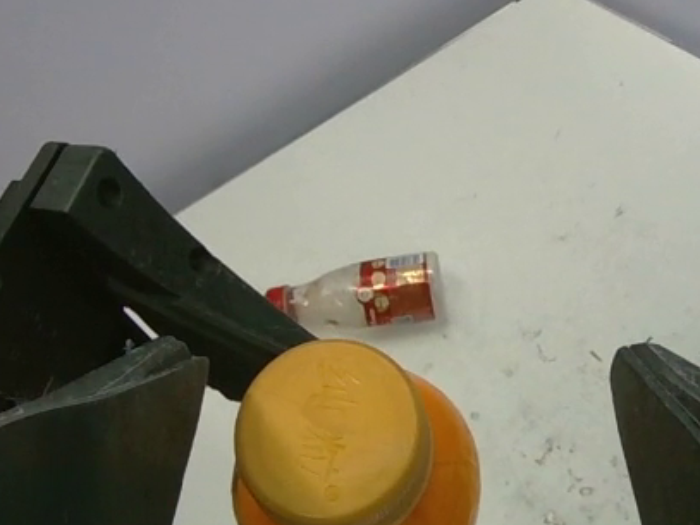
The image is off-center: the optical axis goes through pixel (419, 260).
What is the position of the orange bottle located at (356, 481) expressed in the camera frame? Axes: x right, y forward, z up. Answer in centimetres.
(-1.1, 13.5, -4.0)
